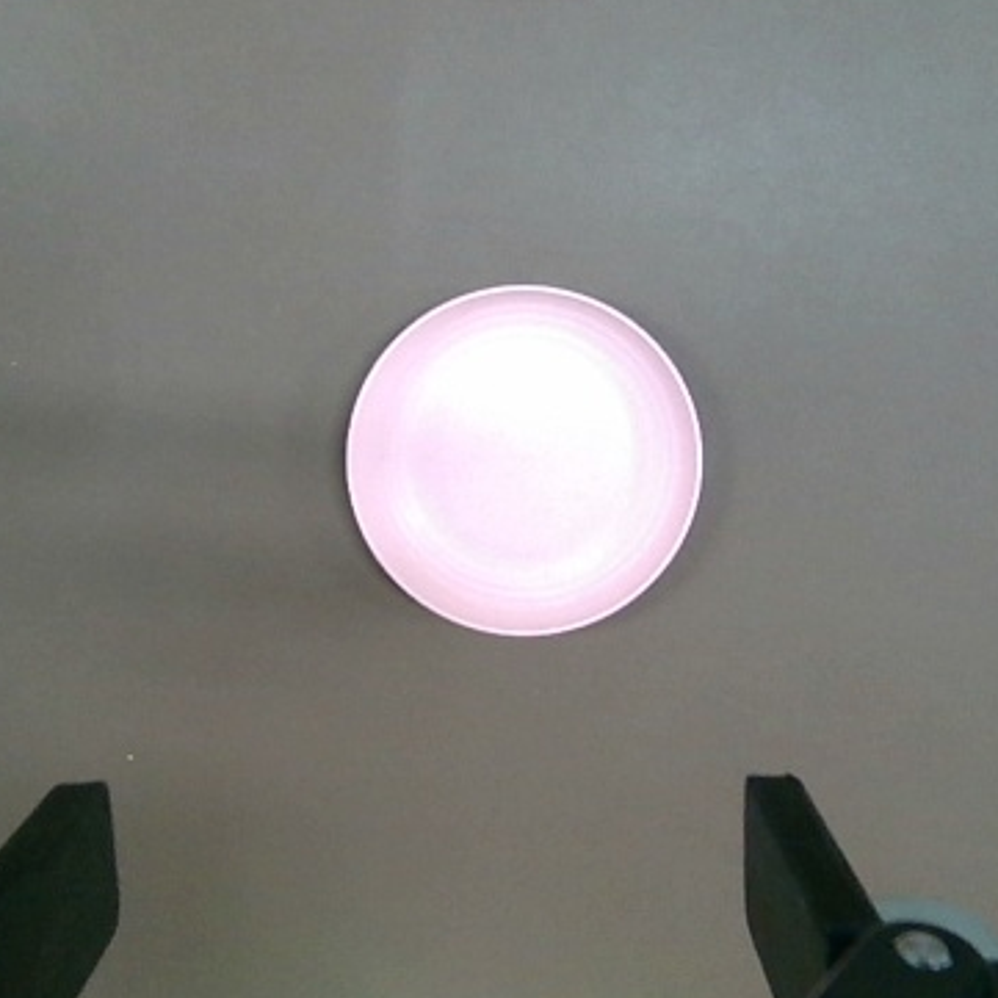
Relative to my fingertips, how far to the side is the pink plate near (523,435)?
Right: 3 cm.
Range to the pink plate?
61 cm.
